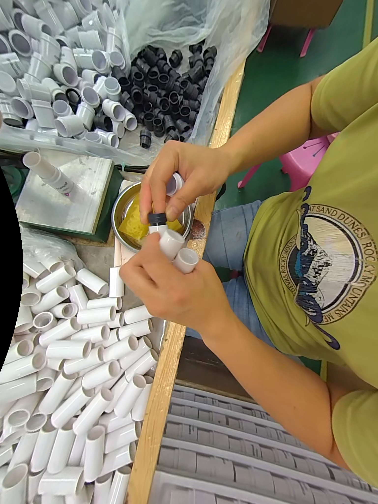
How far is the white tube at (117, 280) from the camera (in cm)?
27.2
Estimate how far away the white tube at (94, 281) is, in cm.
27.1
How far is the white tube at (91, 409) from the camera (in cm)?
22.0
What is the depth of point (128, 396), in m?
0.217
